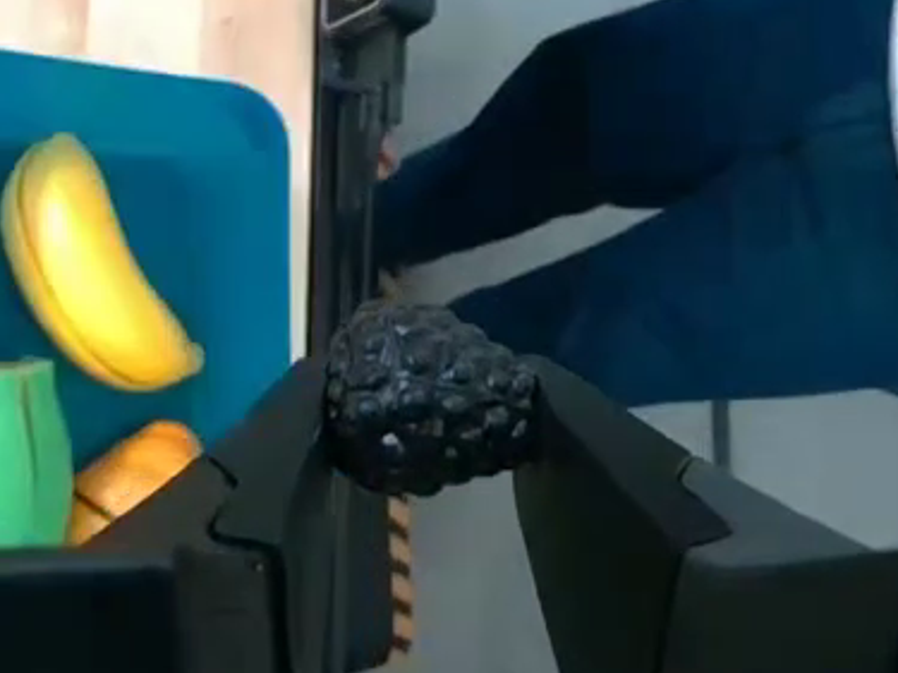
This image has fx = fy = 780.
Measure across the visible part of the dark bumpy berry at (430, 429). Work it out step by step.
Actual span ~ 2.5 cm
Edges: (426, 496), (438, 307)
Span in pixels = sqrt((438 - 426)**2 + (496 - 307)**2) = 189 px
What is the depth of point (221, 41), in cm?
31.9
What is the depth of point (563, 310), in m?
0.715
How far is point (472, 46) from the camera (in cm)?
157.6
